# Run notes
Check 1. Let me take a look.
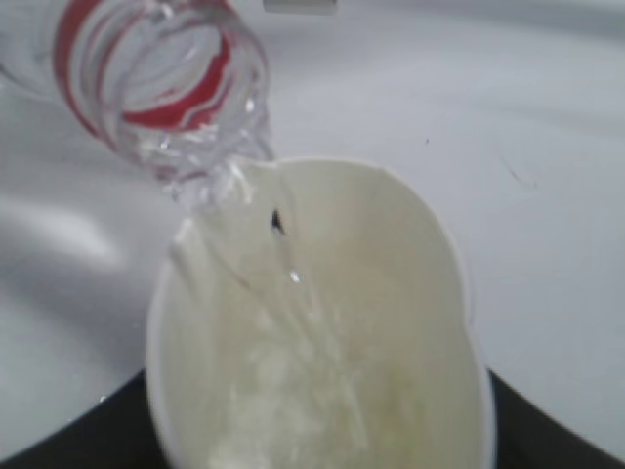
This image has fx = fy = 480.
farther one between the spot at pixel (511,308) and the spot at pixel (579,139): the spot at pixel (579,139)
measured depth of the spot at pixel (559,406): 15.9 cm
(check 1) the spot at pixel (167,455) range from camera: 8.3 cm
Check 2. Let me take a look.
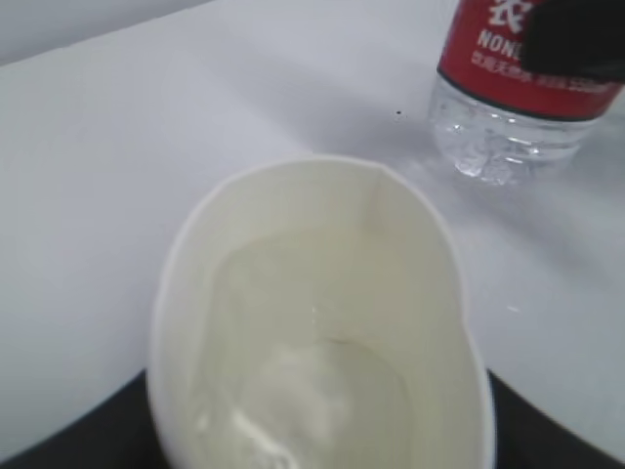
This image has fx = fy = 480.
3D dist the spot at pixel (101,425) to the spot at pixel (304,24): 37.1 cm
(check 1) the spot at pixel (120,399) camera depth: 8.2 cm
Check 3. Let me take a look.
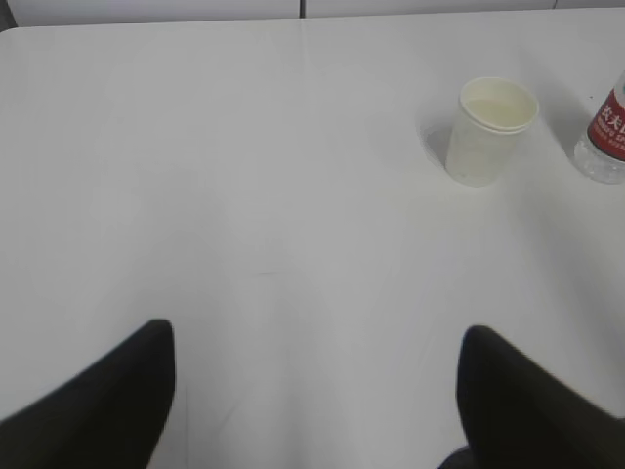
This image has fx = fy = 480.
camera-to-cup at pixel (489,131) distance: 42.5 cm
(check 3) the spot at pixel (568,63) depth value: 64.3 cm
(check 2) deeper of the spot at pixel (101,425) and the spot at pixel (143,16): the spot at pixel (143,16)
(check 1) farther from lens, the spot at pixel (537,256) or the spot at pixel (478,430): the spot at pixel (537,256)
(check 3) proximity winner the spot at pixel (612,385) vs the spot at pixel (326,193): the spot at pixel (612,385)
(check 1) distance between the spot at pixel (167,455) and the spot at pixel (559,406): 13.2 cm
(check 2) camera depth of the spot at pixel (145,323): 18.6 cm
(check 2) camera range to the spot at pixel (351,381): 14.9 cm
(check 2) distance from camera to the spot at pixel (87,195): 23.7 cm
